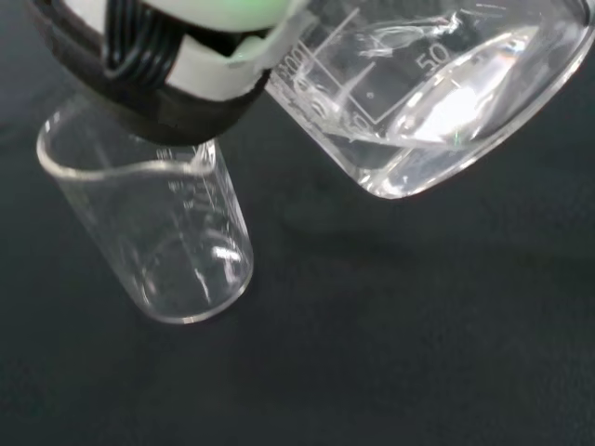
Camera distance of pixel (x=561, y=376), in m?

0.227 m

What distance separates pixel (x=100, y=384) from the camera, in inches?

10.0 in

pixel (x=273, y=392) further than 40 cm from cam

No

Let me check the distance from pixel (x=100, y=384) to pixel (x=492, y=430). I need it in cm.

16.5 cm

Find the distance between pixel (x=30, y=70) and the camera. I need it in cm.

46.3 cm

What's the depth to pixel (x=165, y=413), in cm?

24.0 cm

